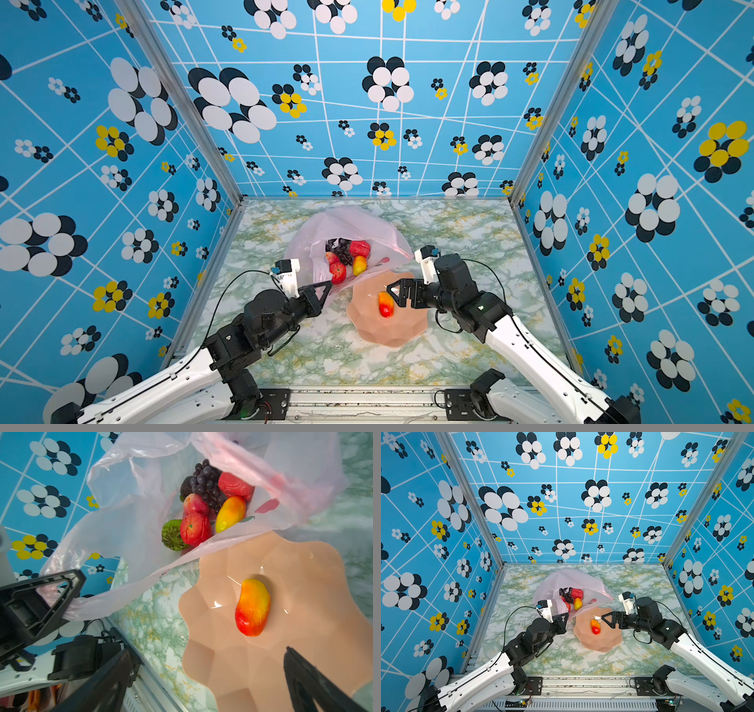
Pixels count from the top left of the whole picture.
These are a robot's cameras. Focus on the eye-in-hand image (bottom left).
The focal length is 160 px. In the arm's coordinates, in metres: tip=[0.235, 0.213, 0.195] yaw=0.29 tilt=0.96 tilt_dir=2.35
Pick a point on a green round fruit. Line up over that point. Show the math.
Green round fruit: pixel (172, 536)
Where the gripper would land: (271, 639)
Offset right in the picture ≈ -0.179 m
Offset up in the picture ≈ 0.203 m
Picture right, in the arm's axes = (cos(yaw), sin(yaw)) = (cos(0.29), sin(0.29)) = (0.958, 0.286)
Picture up, in the arm's axes = (-sin(yaw), cos(yaw)) = (-0.286, 0.958)
Move = offset right · picture right + offset up · picture up = -0.179 · (0.958, 0.286) + 0.203 · (-0.286, 0.958) = (-0.230, 0.143) m
New position = tip + move = (0.235, 0.213) + (-0.230, 0.143) = (0.005, 0.356) m
Length of the move = √((-0.230)² + 0.143²) = 0.271 m
Lined up before moving (within 0.02 m)? 0.271 ≥ 0.02, so no
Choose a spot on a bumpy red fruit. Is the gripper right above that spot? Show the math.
Bumpy red fruit: pixel (235, 486)
Where the gripper would land: (271, 639)
Offset right in the picture ≈ -0.021 m
Offset up in the picture ≈ 0.254 m
Picture right, in the arm's axes = (cos(yaw), sin(yaw)) = (cos(0.29), sin(0.29)) = (0.958, 0.286)
Picture up, in the arm's axes = (-sin(yaw), cos(yaw)) = (-0.286, 0.958)
Move = offset right · picture right + offset up · picture up = -0.021 · (0.958, 0.286) + 0.254 · (-0.286, 0.958) = (-0.093, 0.237) m
New position = tip + move = (0.235, 0.213) + (-0.093, 0.237) = (0.142, 0.450) m
Length of the move = √((-0.093)² + 0.237²) = 0.255 m
Lined up (within 0.02 m)? 0.255 ≥ 0.02, so no
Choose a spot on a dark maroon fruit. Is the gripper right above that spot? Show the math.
Dark maroon fruit: pixel (185, 487)
Where the gripper would land: (271, 639)
Offset right in the picture ≈ -0.148 m
Offset up in the picture ≈ 0.323 m
Picture right, in the arm's axes = (cos(yaw), sin(yaw)) = (cos(0.29), sin(0.29)) = (0.958, 0.286)
Picture up, in the arm's axes = (-sin(yaw), cos(yaw)) = (-0.286, 0.958)
Move = offset right · picture right + offset up · picture up = -0.148 · (0.958, 0.286) + 0.323 · (-0.286, 0.958) = (-0.234, 0.267) m
New position = tip + move = (0.235, 0.213) + (-0.234, 0.267) = (0.001, 0.480) m
Length of the move = √((-0.234)² + 0.267²) = 0.355 m
Lined up (within 0.02 m)? 0.355 ≥ 0.02, so no
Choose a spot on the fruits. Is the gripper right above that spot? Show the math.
Fruits: pixel (202, 509)
Where the gripper would land: (271, 639)
Offset right in the picture ≈ -0.101 m
Offset up in the picture ≈ 0.243 m
Picture right, in the arm's axes = (cos(yaw), sin(yaw)) = (cos(0.29), sin(0.29)) = (0.958, 0.286)
Picture up, in the arm's axes = (-sin(yaw), cos(yaw)) = (-0.286, 0.958)
Move = offset right · picture right + offset up · picture up = -0.101 · (0.958, 0.286) + 0.243 · (-0.286, 0.958) = (-0.166, 0.204) m
New position = tip + move = (0.235, 0.213) + (-0.166, 0.204) = (0.069, 0.417) m
Length of the move = √((-0.166)² + 0.204²) = 0.263 m
Lined up (within 0.02 m)? 0.263 ≥ 0.02, so no
